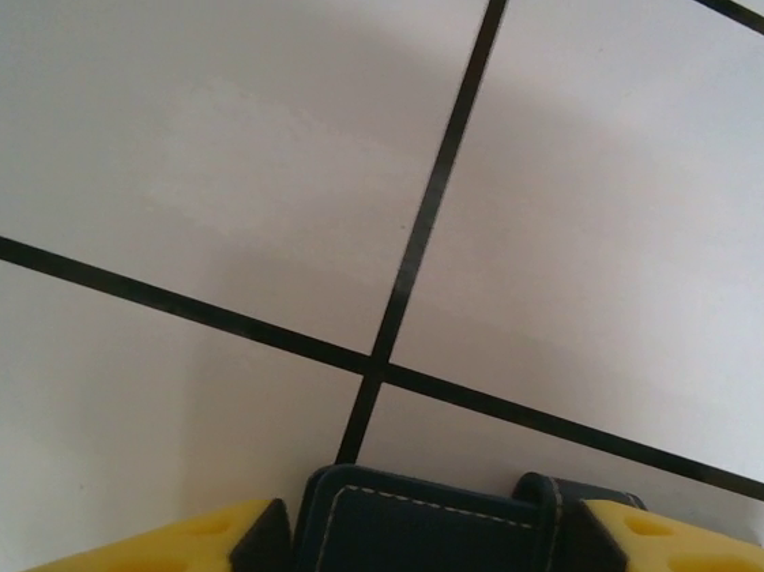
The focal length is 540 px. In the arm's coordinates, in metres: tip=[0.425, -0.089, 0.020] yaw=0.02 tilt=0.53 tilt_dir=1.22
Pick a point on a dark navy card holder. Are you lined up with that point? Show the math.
Dark navy card holder: pixel (424, 565)
Where the gripper would land: (429, 524)
Offset right in the picture ≈ -0.002 m
Offset up in the picture ≈ -0.005 m
Picture right, in the arm's axes = (cos(yaw), sin(yaw)) = (cos(0.02), sin(0.02)) = (1.000, 0.020)
Picture up, in the arm's axes = (-sin(yaw), cos(yaw)) = (-0.020, 1.000)
Move = offset right × picture right + offset up × picture up = -0.002 × (1.000, 0.020) + (-0.005) × (-0.020, 1.000) = (-0.002, -0.005) m
New position = tip + move = (0.425, -0.089) + (-0.002, -0.005) = (0.423, -0.094) m
Length of the move = √((-0.002)² + (-0.005)²) = 0.005 m
Lined up (within 0.02 m)? 0.005 < 0.02, so yes
